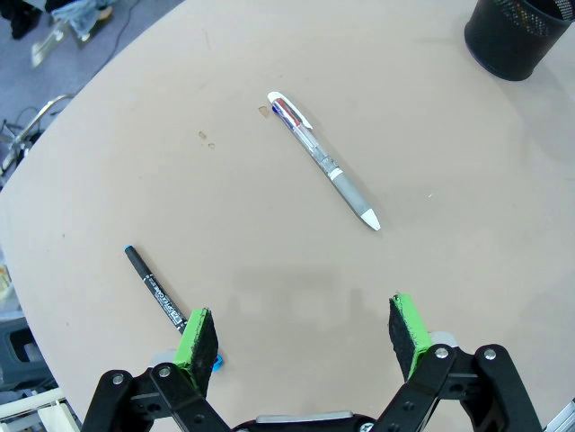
If you measured from the camera, would the surface at (123, 301) or the surface at (337, 409) be closer?
the surface at (337, 409)
If I'm looking through this camera, how far away is the surface at (369, 67)?
approximately 0.256 m
what's the real distance the surface at (123, 301) to the surface at (337, 409)
approximately 0.213 m
From the dark pen at (154, 286), how far is the surface at (56, 79)?
approximately 1.971 m
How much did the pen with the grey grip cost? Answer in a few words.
Can't tell from the photo.
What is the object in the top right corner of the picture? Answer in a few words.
A black mesh pen holder.
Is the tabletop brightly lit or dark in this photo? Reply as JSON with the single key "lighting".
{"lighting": "brightly lit"}
